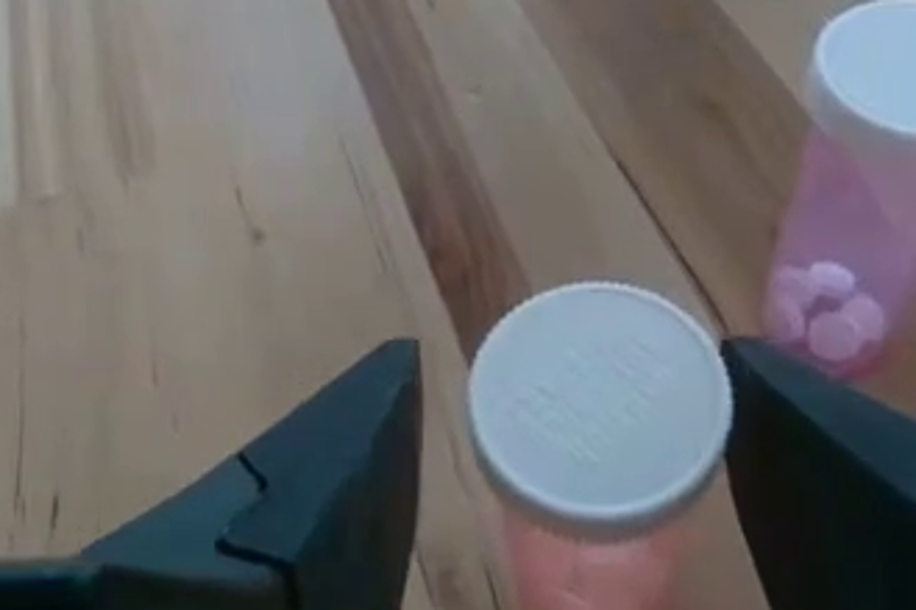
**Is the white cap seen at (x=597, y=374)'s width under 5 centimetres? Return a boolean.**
true

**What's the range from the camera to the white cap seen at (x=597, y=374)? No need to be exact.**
approx. 9 centimetres

